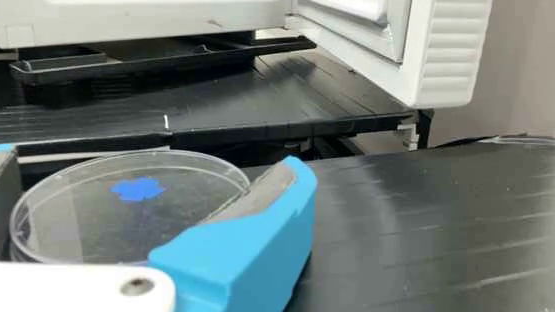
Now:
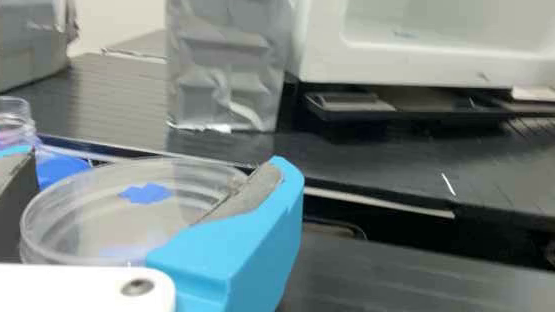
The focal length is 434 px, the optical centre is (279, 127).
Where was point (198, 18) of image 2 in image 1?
out of view
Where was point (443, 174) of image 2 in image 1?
[165, 115]
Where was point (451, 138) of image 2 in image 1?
[188, 83]
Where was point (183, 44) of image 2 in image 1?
out of view
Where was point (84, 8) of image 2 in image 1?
out of view
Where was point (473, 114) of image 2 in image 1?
[204, 57]
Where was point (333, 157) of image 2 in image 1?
[47, 122]
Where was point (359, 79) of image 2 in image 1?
[77, 39]
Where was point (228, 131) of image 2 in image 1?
out of view
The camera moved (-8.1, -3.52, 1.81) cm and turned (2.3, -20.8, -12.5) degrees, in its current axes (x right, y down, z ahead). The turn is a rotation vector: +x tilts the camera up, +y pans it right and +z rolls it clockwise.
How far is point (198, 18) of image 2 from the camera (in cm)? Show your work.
In image 1: out of view, so can't triangulate
Depth ~ 32.2 cm
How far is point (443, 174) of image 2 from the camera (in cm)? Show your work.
In image 1: (165, 115)
Lens distortion: small
With the camera's turn undone = (165, 115) rotated by (-2.3, 20.8, 12.5) degrees = (327, 126)
Shift in x = 327 - 443 = -116 px
Pixels from centre = 327 - 279 = 48 px
Depth = (focal length * move right - pixels from centre * move ahead) / shift = (434 * (-8.1) - 48 * 1.81) / (-116) = (-3515.4 - 86.88) / (-116) = -3602.28 / (-116) = 31.1 cm
